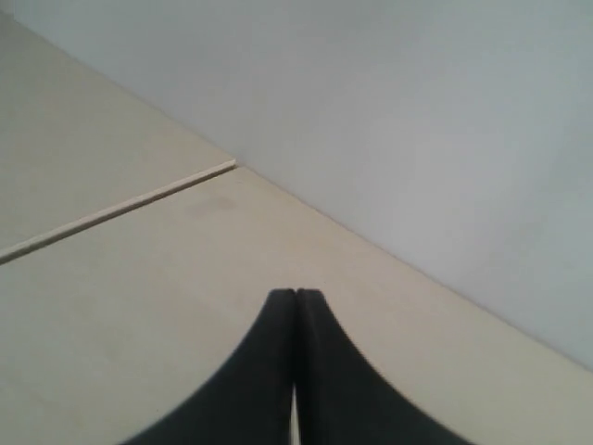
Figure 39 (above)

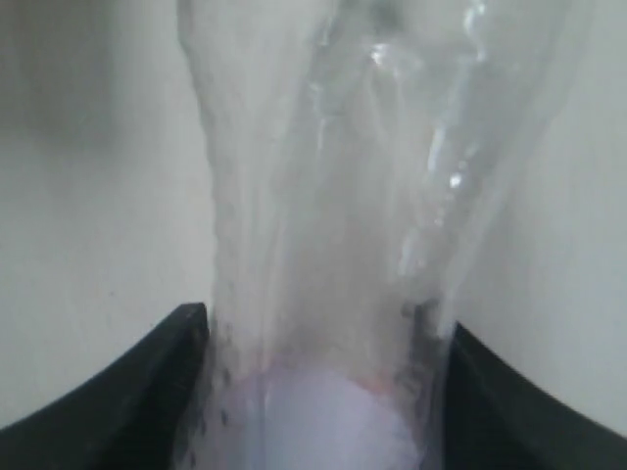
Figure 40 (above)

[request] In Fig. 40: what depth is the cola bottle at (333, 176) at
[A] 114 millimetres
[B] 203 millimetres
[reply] A
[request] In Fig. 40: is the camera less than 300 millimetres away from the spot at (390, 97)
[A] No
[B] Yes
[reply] B
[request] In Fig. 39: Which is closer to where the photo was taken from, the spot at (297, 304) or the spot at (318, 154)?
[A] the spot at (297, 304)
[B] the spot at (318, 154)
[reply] A
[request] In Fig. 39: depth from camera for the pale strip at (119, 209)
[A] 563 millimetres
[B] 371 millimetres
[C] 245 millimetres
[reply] A
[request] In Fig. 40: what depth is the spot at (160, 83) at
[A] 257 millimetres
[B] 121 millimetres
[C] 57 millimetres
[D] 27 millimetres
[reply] B
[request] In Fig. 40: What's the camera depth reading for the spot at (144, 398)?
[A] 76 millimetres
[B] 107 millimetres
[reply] A
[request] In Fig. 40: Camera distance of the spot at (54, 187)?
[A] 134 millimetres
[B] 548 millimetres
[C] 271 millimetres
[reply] A
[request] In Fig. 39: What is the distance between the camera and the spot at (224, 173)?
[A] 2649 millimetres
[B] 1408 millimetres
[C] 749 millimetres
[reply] C
